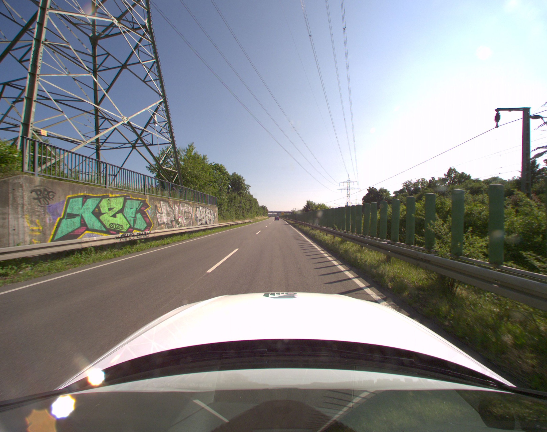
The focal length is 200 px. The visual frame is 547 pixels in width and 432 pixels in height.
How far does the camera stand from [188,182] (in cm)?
2264

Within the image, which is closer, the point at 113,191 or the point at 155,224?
the point at 113,191

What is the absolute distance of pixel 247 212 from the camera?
6019 centimetres

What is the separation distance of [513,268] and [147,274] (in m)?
7.35

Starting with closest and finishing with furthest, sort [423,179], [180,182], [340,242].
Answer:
[340,242] < [180,182] < [423,179]

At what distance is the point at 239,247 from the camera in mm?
10144

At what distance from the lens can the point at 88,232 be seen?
766cm

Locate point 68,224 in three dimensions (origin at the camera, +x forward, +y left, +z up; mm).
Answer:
(6971, 7124, -330)

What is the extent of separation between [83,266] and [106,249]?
221 centimetres

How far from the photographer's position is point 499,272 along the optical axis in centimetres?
310

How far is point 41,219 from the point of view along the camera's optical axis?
20.3 ft

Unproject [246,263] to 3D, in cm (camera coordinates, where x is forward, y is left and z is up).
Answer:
(656, 99, -155)

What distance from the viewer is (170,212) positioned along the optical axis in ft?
44.5

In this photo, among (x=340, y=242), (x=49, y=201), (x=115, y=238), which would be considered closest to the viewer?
(x=49, y=201)

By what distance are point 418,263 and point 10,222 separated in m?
10.3

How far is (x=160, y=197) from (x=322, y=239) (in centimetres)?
1050

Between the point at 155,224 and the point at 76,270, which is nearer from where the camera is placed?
the point at 76,270

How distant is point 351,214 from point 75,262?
10258 millimetres

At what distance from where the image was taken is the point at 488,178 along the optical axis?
41.7 meters

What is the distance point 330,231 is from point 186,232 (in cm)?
1039

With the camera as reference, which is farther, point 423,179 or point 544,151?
point 423,179

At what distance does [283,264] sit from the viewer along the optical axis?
649 cm

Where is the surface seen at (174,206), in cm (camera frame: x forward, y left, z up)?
(1414, 709, 56)
